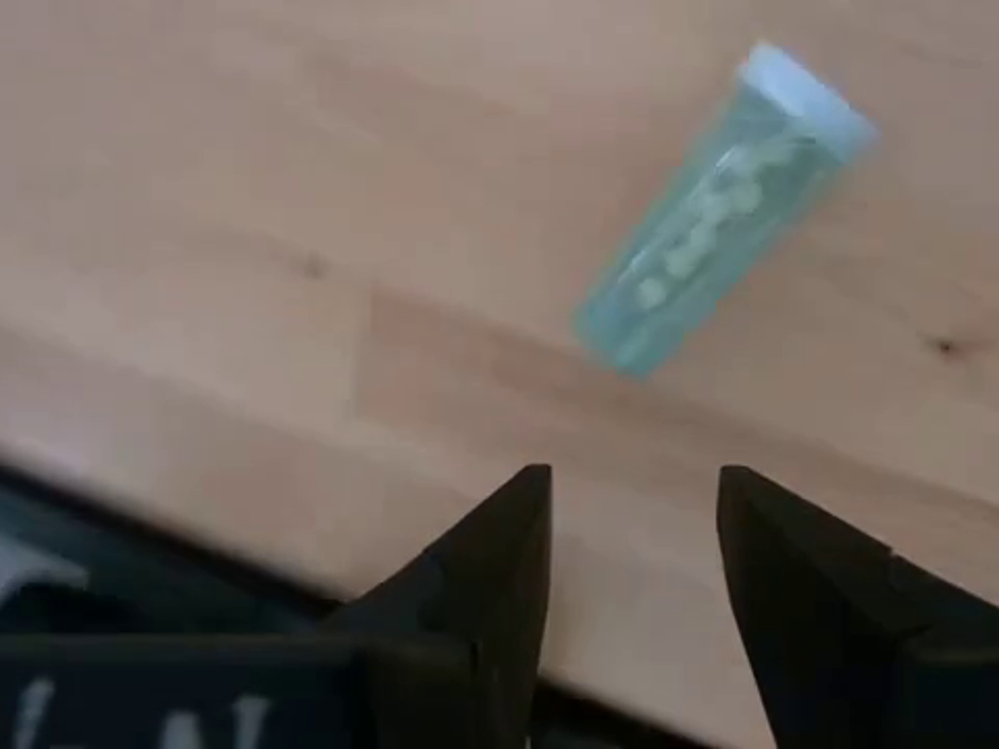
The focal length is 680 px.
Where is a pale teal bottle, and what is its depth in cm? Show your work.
Position in the image: (787, 134)
Edges: (583, 340), (822, 86)
Size in pixels = √((822 − 583)² + (340 − 86)²) = 349 px
Physical size ≈ 7.5 cm
Depth = focal length × physical size ÷ size in pixels = 680 × 7.5 ÷ 349 = 14.6 cm
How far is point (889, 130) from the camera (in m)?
0.137
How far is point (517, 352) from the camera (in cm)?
16.7
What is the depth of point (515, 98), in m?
0.149
